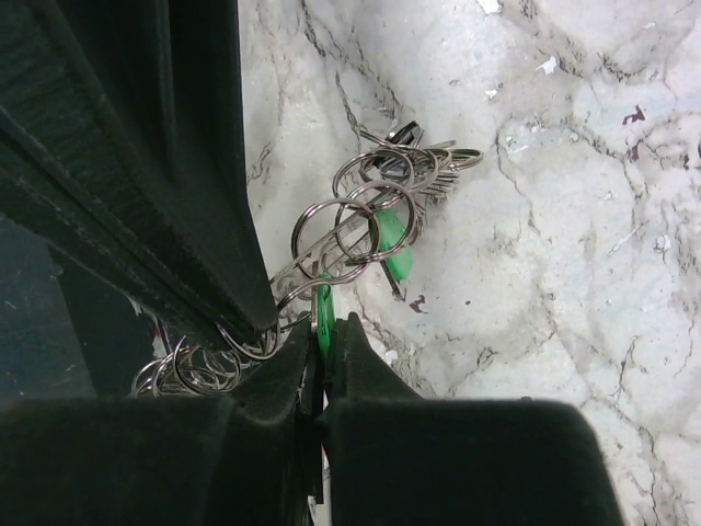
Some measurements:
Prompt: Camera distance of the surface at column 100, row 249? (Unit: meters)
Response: 0.065

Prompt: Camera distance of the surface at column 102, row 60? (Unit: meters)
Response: 0.062

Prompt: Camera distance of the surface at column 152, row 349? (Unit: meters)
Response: 0.267

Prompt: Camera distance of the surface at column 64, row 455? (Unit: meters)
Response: 0.031

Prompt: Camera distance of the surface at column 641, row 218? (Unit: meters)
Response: 0.204

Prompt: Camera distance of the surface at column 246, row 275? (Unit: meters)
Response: 0.085

